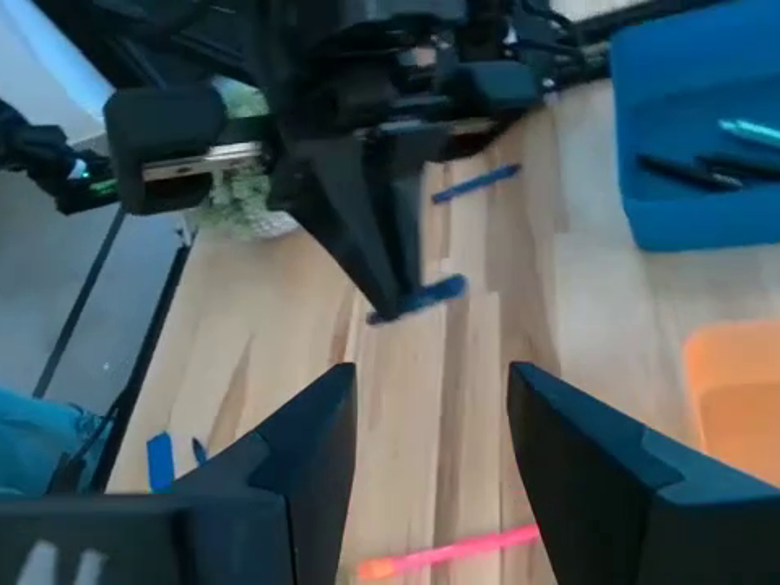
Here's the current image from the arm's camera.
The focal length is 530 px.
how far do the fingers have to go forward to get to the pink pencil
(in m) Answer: about 0.163 m
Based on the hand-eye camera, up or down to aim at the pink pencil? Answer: down
